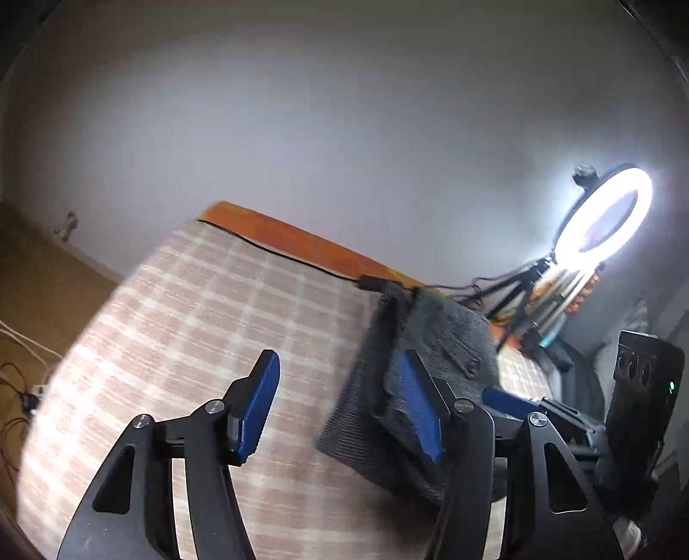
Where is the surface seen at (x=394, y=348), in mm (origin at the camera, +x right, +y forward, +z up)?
(59, 273, -65)

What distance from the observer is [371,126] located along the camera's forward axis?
30.6 cm

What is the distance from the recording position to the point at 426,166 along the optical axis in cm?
33.4

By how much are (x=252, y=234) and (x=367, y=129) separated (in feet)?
0.703

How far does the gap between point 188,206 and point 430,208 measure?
0.393 m

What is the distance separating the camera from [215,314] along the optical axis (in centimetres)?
22.7

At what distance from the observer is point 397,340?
0.927ft

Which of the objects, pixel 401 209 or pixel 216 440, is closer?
pixel 216 440

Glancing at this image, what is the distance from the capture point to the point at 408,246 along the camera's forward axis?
1.392 feet

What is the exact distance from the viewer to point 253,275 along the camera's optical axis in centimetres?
29.2

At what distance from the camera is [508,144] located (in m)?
0.288

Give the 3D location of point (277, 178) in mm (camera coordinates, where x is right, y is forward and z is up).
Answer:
(-90, 357, 159)

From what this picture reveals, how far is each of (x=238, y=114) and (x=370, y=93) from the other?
18.4 cm

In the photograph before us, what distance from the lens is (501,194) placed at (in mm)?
342

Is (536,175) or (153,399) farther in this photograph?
(536,175)

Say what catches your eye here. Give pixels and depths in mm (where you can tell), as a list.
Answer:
- checked bed cover (194, 302): 224 mm
- tripod (603, 216)
- orange strip (293, 241): 383 mm

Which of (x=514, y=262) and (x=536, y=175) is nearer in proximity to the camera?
(x=536, y=175)

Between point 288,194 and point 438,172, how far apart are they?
22.3 centimetres
